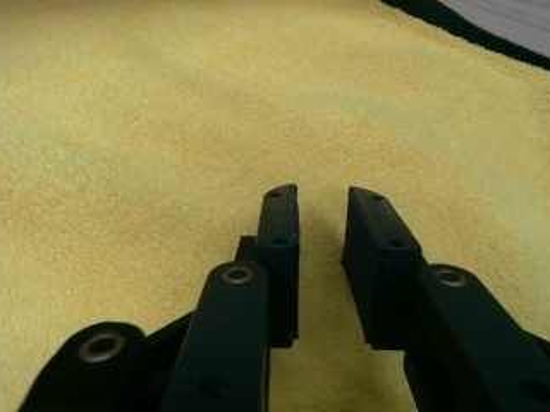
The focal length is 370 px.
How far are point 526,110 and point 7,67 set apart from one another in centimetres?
20.1

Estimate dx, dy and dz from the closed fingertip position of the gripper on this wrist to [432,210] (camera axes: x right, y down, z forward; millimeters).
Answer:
(36, -5, 5)

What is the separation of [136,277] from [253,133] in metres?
0.057

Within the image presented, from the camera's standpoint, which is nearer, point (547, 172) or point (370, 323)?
point (370, 323)

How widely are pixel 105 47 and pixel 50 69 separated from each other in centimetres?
2.2

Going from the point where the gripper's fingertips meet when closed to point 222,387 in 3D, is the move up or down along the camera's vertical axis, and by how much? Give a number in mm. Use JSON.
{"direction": "down", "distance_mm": 17}

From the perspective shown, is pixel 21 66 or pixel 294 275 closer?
pixel 294 275

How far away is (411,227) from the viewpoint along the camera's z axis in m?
0.109

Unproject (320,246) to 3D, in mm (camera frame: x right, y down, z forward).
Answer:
(13, 11, 103)

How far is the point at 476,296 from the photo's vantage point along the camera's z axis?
0.212 ft

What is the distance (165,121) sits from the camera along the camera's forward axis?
12.3 cm

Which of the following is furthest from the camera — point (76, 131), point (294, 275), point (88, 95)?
point (88, 95)

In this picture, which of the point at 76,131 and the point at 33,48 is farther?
the point at 33,48

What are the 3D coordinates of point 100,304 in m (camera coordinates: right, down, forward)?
(-0.043, 0.024, 0.093)

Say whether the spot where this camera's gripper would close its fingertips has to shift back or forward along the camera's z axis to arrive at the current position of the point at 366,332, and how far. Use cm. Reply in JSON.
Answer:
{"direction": "back", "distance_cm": 3.2}

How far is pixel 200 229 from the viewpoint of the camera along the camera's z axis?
102 millimetres

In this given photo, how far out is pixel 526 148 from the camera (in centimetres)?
13.3

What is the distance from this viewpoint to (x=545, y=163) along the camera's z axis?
130 millimetres

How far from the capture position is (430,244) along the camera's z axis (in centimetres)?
10.6

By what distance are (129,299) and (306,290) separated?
0.044 meters

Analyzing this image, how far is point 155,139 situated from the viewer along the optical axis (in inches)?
4.62

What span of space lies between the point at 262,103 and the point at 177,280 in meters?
0.074

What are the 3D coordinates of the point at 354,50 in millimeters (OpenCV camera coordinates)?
(33, -65, 153)

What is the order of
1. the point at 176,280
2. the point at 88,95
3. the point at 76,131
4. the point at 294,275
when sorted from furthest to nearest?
the point at 88,95, the point at 76,131, the point at 176,280, the point at 294,275

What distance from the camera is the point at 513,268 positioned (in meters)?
0.109

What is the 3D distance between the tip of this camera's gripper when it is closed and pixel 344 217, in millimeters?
8

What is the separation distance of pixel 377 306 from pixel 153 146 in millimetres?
80
